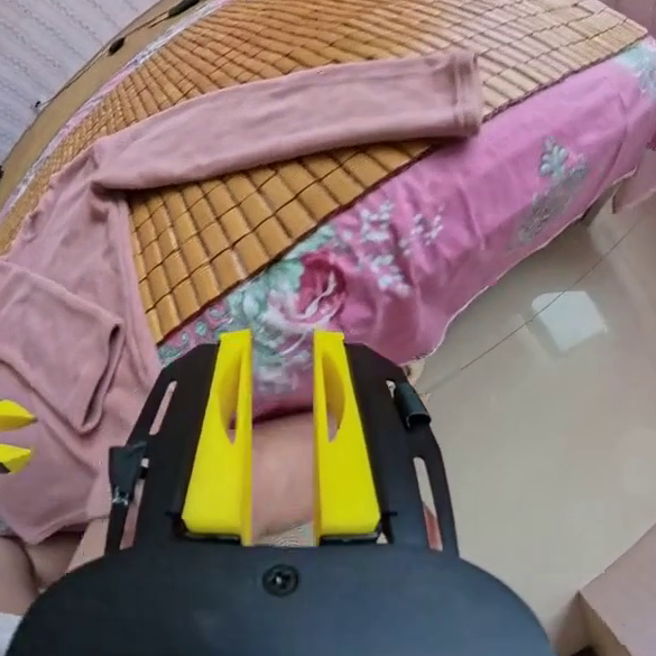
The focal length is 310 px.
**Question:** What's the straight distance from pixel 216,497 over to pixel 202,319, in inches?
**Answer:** 8.9 inches

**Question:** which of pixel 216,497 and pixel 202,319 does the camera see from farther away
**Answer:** pixel 202,319

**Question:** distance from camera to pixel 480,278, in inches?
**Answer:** 13.1 inches

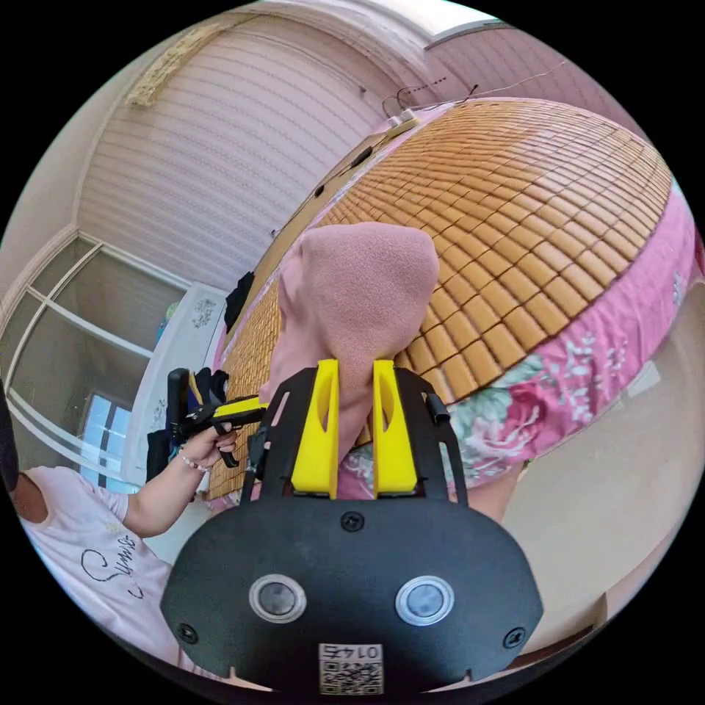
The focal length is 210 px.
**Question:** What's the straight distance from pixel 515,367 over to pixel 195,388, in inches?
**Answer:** 43.6 inches

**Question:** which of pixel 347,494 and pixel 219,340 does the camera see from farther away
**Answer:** pixel 219,340

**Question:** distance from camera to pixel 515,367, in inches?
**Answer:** 5.5 inches

